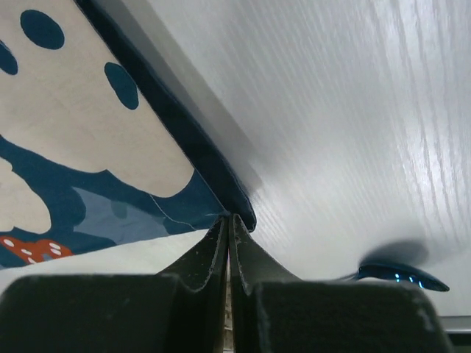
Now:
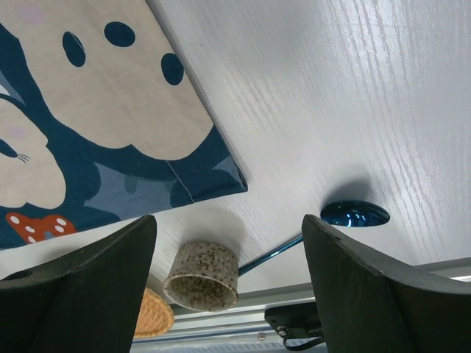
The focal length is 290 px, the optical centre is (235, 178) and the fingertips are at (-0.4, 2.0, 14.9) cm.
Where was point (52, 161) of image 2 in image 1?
[25, 186]
